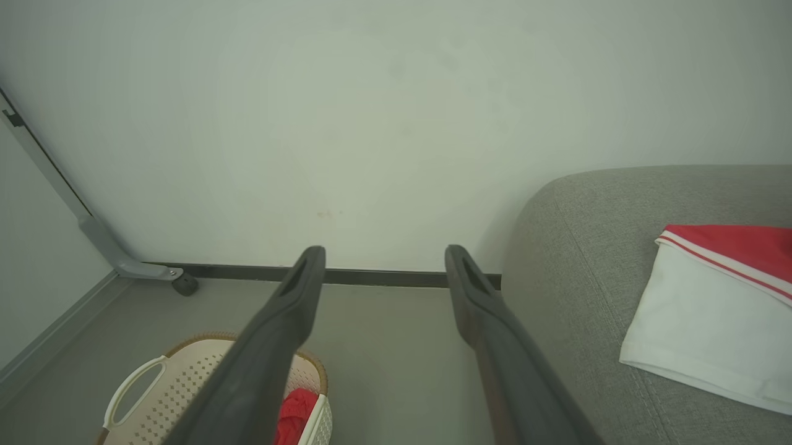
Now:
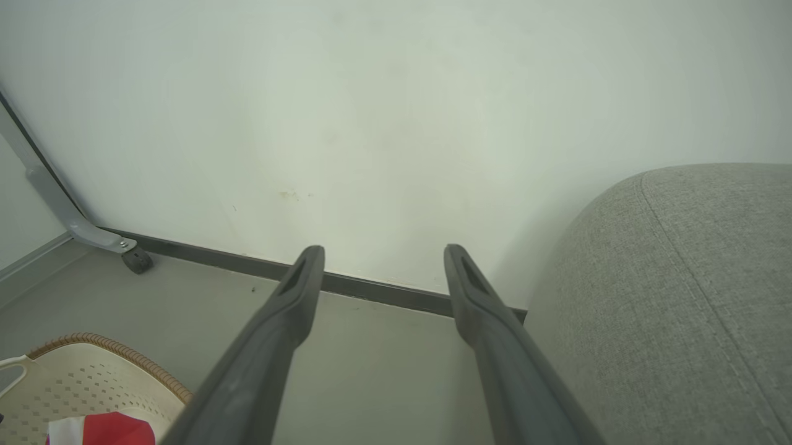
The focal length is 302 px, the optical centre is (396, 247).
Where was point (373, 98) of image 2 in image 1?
[387, 148]
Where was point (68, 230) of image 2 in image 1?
[115, 268]
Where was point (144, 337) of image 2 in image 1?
hidden
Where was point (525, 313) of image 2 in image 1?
[500, 277]
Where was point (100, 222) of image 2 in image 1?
[143, 258]
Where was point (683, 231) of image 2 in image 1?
[565, 212]
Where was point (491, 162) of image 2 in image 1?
[466, 180]
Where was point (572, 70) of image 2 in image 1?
[507, 126]
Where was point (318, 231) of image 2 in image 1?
[345, 239]
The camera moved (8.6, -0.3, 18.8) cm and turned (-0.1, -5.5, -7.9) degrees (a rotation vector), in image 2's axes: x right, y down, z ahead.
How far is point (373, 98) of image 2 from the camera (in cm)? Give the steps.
Same point in image 1: (387, 148)
Lens distortion: small
Without the rotation = (387, 148) rotated by (0.1, 5.5, 7.9) degrees = (430, 149)
Disparity in x = 430 - 373 = 57 px
Pixels from centre = 430 - 396 = 34 px
Depth = (focal length · move right - pixels from centre · move ahead) / disparity = (302 · 8.6 - 34 · 18.8) / 57 = (2597.2 - 639.2) / 57 = 1958 / 57 = 34.4 cm
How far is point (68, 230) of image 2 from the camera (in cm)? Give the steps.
Same point in image 1: (115, 268)
Lens distortion: too large to triangulate
Depth by eye ≈ 66.2 cm
